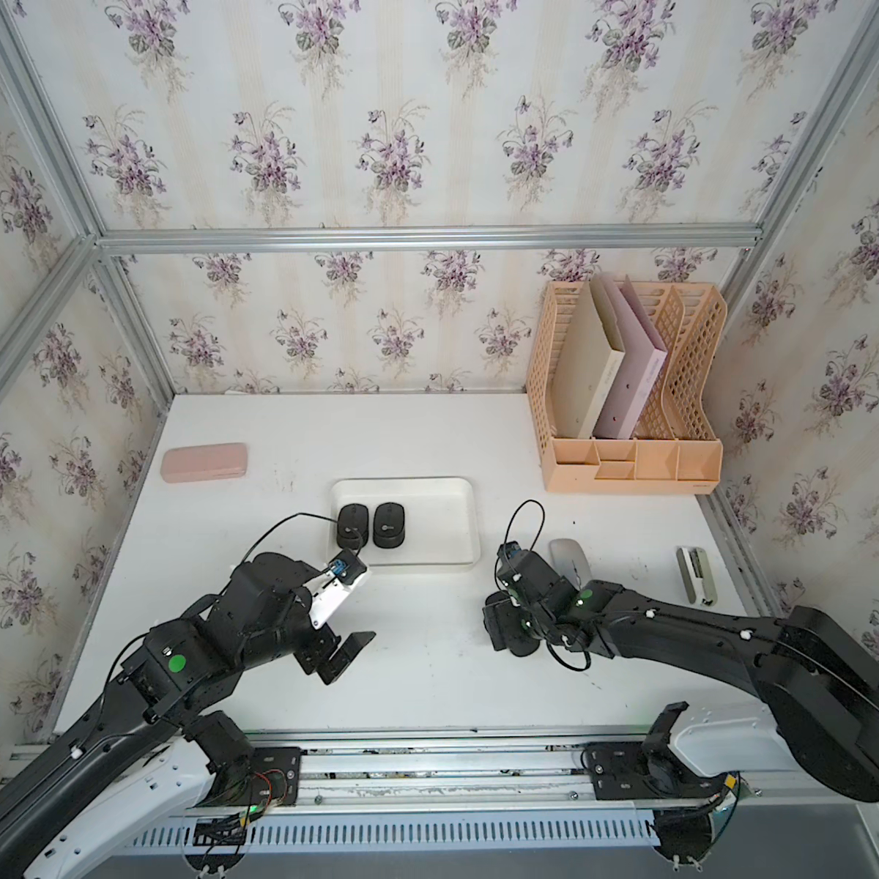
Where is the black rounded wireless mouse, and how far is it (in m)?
(388, 524), 0.970 m
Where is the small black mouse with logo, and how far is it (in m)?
(354, 524), 0.979 m
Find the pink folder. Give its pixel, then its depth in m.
(645, 352), 0.894 m
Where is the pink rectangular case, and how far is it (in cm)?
(230, 461), 109.0 cm
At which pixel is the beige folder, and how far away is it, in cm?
(588, 349), 102.5 cm
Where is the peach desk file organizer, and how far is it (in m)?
(674, 447), 1.024 m
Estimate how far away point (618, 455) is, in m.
1.035
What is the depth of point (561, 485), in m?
1.046
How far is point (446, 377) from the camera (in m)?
1.246
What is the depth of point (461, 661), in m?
0.855
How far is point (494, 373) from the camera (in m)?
1.242
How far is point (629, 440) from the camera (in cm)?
102.8
